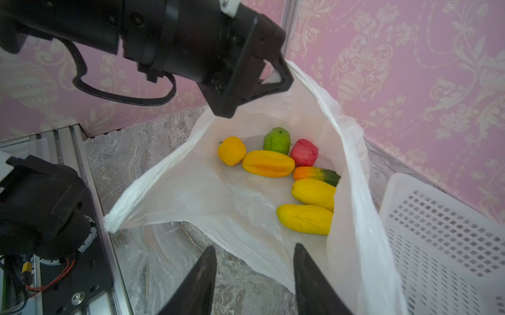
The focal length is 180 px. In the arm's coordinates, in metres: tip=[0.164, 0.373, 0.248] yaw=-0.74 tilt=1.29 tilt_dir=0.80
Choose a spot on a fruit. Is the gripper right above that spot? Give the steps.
Fruit: at (304, 219)
Where the gripper would land: below the picture
Gap right in the picture ≈ 0.122 m
Gap up in the picture ≈ 0.126 m
Picture right, in the arm's axes = (cos(yaw), sin(yaw)) = (cos(-0.74), sin(-0.74)) = (0.738, -0.674)
Picture up, in the arm's axes = (-sin(yaw), cos(yaw)) = (0.674, 0.738)
Move = gap right × picture right + gap up × picture up = 0.122 × (0.738, -0.674) + 0.126 × (0.674, 0.738) = (0.175, 0.011) m
Goal = tip + move = (0.164, 0.373) + (0.175, 0.011) = (0.339, 0.384) m
Distance to move = √(0.175² + 0.011²) = 0.175 m
Lined up (within 0.02 m)? 0.175 ≥ 0.02, so no
